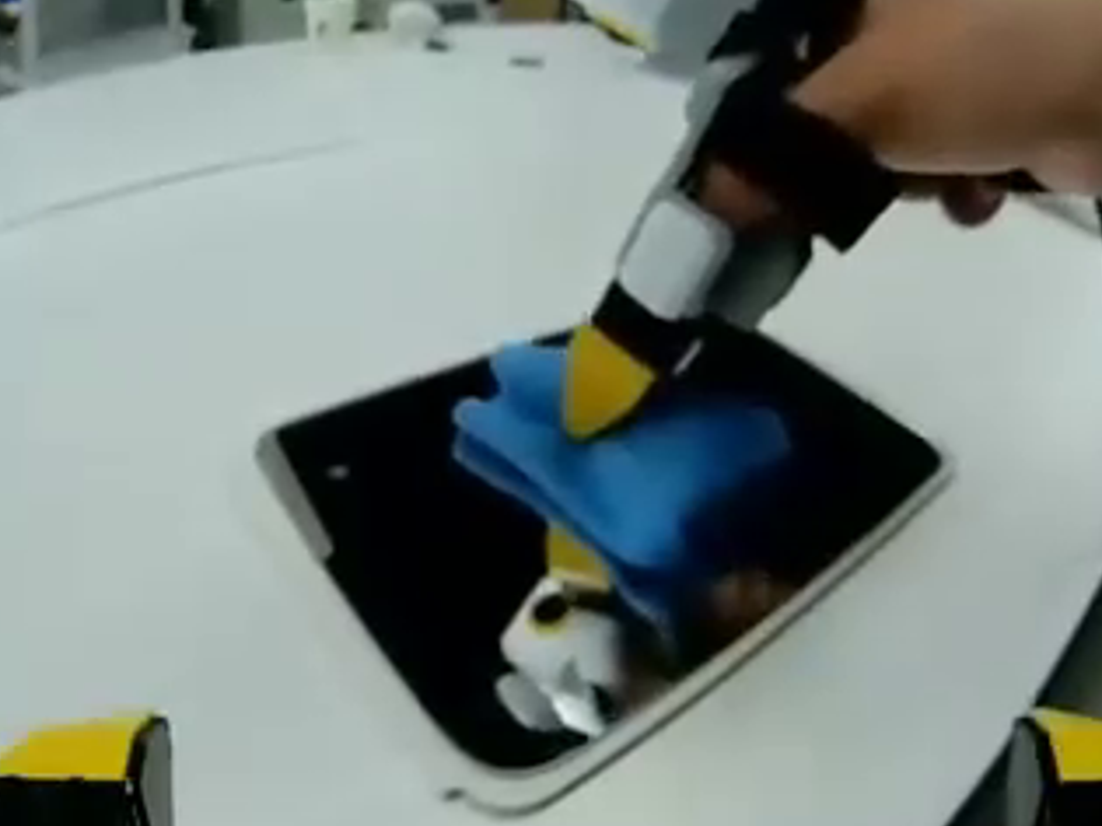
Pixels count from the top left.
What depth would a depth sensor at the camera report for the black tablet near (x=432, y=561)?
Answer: About 22.0 cm
